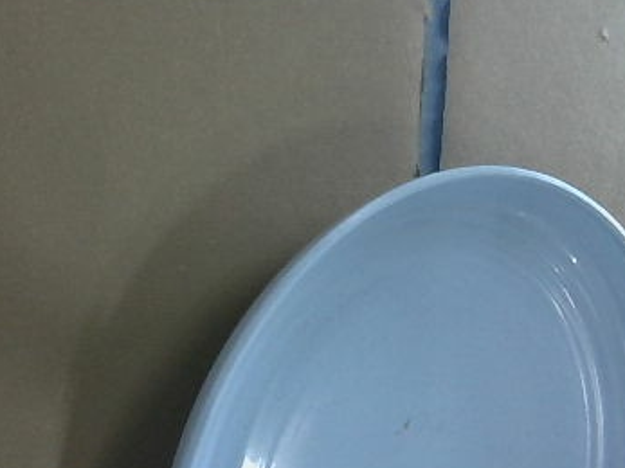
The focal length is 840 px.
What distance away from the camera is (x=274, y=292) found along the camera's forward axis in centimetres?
19.3

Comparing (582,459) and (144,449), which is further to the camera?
(582,459)

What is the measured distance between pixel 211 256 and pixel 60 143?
4.9cm

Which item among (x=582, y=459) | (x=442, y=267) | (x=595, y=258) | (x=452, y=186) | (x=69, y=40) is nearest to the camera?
(x=69, y=40)

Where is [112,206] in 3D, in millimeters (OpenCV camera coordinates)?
(-47, -7, 196)

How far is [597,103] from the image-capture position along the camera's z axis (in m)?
0.297

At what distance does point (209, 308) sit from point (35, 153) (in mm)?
59

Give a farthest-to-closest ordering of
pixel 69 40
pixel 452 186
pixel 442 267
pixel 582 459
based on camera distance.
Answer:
pixel 582 459, pixel 442 267, pixel 452 186, pixel 69 40

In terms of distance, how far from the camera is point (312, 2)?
224mm

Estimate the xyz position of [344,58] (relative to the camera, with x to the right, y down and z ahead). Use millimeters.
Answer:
(9, -49, 232)

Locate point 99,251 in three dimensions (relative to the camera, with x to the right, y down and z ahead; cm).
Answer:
(-5.0, 0.4, 19.5)

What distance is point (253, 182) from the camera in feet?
0.714

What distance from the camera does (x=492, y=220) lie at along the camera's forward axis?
25.1 cm

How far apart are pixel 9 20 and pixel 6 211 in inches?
1.66

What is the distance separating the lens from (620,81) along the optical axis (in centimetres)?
30.3

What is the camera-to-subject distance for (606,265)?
0.275 m

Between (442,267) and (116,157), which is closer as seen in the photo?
(116,157)

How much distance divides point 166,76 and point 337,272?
6.7 cm

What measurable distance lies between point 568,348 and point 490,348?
36mm

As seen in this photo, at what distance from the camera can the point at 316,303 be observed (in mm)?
218

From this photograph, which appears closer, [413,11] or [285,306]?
[285,306]

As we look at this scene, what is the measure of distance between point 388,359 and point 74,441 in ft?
0.300

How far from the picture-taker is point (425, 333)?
250mm
